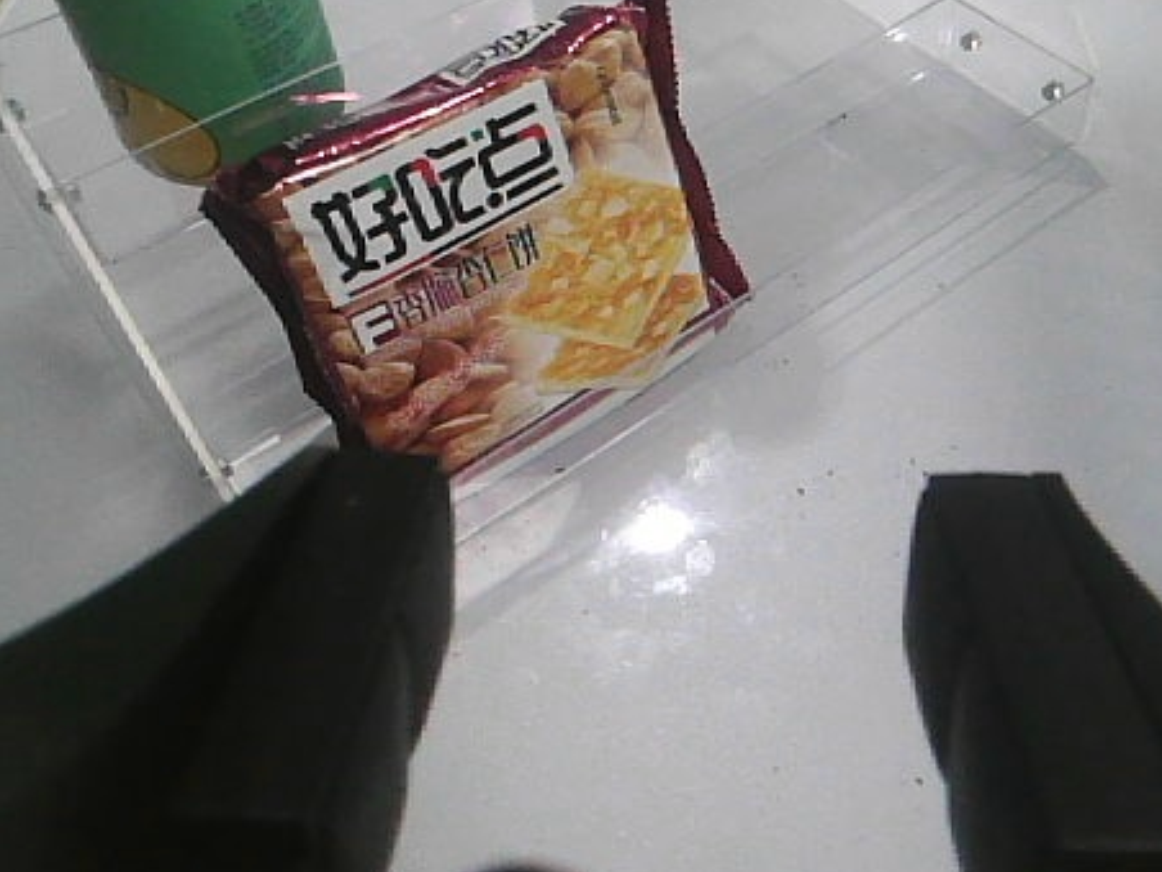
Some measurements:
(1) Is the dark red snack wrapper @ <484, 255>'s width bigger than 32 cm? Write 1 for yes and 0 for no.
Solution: 0
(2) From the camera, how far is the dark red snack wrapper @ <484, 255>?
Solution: ~35.7 cm
